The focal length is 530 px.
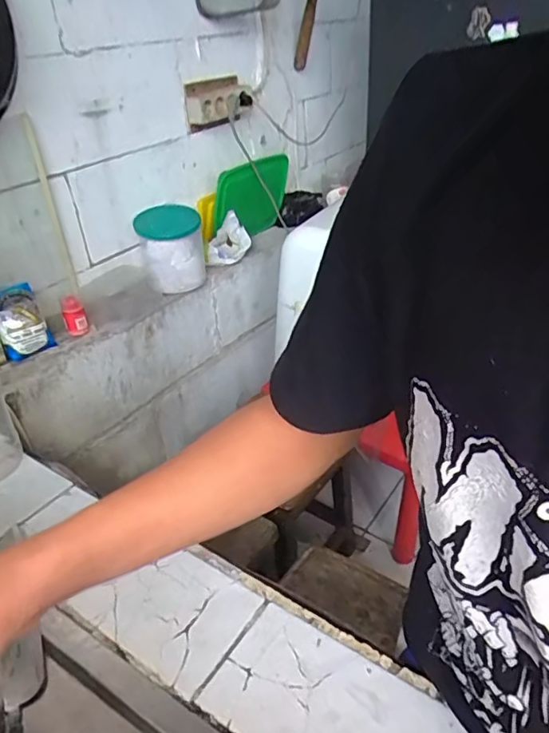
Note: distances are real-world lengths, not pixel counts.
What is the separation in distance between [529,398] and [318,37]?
155.7 cm

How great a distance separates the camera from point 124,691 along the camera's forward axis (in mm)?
470

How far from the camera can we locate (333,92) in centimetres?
162.8

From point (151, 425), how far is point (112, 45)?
0.781m

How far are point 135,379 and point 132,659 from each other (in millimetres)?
724

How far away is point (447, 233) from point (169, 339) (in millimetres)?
1020

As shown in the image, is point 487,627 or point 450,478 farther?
point 487,627

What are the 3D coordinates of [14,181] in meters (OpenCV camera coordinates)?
(-0.460, -0.327, 0.947)

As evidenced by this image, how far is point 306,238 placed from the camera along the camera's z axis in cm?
121.0

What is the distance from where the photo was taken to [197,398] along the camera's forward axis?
4.469 ft

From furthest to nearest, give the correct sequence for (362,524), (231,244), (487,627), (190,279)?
1. (362,524)
2. (231,244)
3. (190,279)
4. (487,627)

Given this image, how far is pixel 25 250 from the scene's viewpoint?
1010 millimetres

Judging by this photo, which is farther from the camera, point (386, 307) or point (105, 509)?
point (105, 509)

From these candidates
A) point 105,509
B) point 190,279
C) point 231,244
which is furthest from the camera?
point 231,244

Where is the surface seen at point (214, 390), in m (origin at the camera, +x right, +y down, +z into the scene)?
(-0.158, 0.062, 1.401)

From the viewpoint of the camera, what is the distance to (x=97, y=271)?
1133mm

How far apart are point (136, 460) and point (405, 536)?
766mm

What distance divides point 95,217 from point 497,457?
3.491 feet

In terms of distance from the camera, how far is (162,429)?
129.6 cm

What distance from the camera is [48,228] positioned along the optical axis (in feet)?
3.444

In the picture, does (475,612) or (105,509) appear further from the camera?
(105,509)

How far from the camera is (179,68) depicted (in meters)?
1.164

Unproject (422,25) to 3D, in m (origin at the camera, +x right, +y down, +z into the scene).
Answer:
(0.340, -0.783, 1.230)
